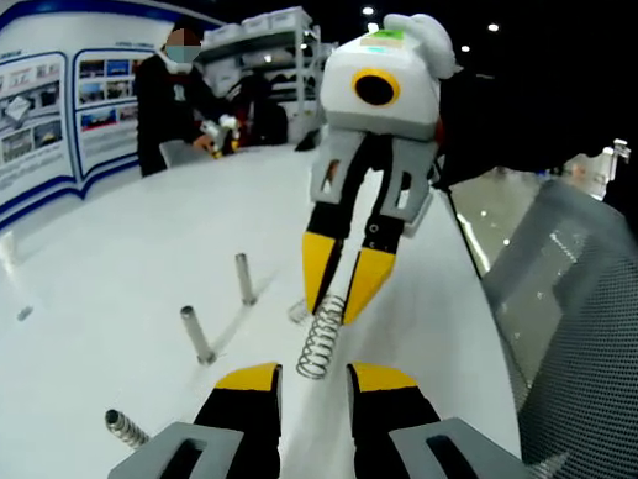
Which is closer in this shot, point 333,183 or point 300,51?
point 333,183

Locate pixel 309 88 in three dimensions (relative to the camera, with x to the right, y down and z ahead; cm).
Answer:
(-8.5, -148.4, 226.5)

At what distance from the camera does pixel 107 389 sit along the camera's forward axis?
0.143 meters

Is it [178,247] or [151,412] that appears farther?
[178,247]

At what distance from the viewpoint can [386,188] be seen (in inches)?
6.23

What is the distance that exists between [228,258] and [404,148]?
0.277 metres

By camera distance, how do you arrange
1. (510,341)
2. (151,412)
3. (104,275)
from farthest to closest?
(104,275) > (510,341) > (151,412)

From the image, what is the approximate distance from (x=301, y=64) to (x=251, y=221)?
1.853 m

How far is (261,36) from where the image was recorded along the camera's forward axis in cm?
175.5

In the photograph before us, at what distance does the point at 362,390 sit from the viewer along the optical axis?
0.083 m

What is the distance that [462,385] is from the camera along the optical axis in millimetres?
165

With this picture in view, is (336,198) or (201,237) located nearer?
(336,198)

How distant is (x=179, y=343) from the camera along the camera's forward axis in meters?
0.208

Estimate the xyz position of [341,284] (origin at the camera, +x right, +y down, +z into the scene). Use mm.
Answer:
(26, 51, 296)

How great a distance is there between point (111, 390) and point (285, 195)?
20.58 inches

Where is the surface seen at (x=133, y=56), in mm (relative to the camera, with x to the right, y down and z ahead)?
(-1653, -1676, 1473)

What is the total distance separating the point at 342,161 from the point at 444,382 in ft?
0.616

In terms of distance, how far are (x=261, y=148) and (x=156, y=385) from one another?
1.540 m

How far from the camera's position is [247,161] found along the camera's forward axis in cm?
110.8

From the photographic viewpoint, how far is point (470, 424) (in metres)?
0.132

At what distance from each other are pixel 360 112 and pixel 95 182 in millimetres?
2337

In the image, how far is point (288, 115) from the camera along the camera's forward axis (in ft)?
7.399

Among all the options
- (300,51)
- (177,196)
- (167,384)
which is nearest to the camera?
(167,384)
